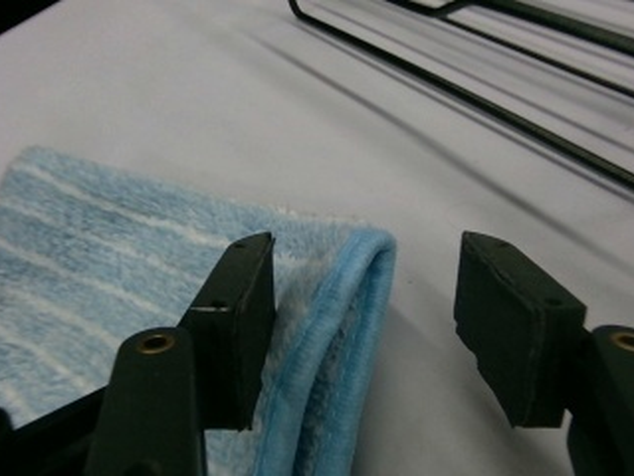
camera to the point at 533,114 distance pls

From the viewpoint of this photo, the point at 533,114 is 15.7 cm away.

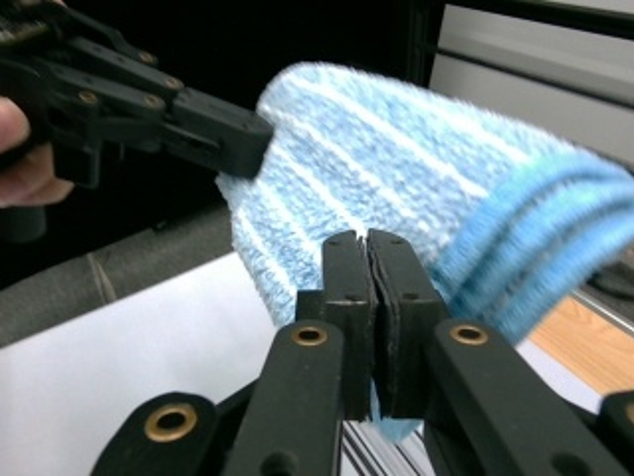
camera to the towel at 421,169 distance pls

From the viewpoint of this photo, the towel at 421,169 is 13.6 cm away.

